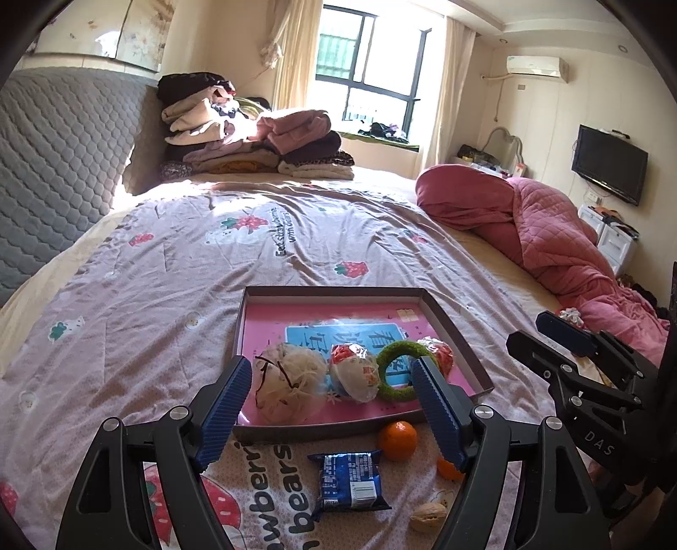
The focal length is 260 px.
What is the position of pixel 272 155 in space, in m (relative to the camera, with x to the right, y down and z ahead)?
(-0.304, -0.665, 1.137)

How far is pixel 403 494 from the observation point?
18.3 centimetres

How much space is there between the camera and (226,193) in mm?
757

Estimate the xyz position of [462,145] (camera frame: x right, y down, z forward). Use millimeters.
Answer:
(1604, -1817, 2634)

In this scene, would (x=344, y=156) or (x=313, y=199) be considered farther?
(x=344, y=156)

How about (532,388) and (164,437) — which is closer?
(164,437)

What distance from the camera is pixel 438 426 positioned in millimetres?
80

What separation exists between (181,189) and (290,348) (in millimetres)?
816

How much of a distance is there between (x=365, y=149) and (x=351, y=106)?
2.839 feet

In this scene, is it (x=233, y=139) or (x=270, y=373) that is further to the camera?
(x=233, y=139)

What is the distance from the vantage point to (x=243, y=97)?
1.969 m

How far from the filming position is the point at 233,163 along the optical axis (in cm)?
108.0

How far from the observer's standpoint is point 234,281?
1.372 ft

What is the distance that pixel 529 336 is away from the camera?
12.8 cm

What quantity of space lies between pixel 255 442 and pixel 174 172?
4.095ft

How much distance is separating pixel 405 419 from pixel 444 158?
312.8 cm

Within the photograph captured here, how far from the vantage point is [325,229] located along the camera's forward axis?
2.098 feet
